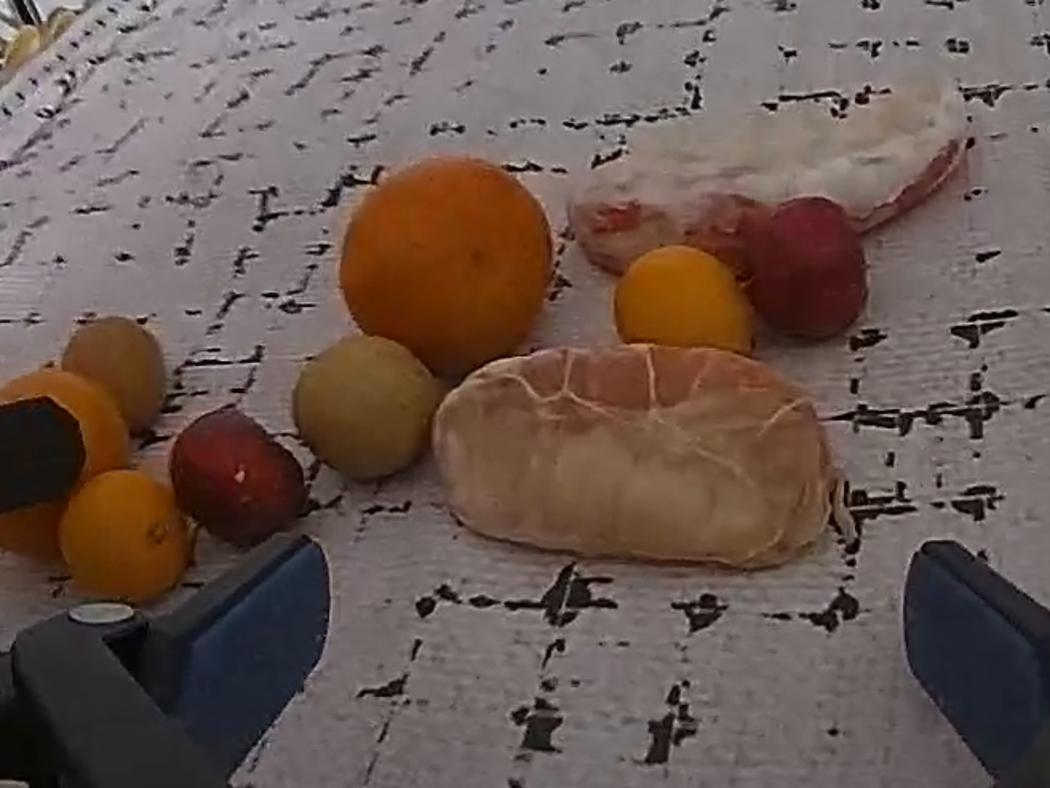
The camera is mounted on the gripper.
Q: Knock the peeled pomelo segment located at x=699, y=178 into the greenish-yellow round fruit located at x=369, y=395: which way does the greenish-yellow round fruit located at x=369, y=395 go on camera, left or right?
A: Left.
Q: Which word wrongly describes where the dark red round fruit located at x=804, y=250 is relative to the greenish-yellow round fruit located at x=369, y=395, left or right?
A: Left.
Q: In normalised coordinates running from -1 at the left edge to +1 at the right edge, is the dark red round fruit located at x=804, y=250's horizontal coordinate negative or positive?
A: Positive.
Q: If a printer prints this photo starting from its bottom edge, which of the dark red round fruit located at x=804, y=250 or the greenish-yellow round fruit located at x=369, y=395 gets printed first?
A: The greenish-yellow round fruit.
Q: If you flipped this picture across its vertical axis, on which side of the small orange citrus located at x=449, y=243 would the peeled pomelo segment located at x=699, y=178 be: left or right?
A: Left.
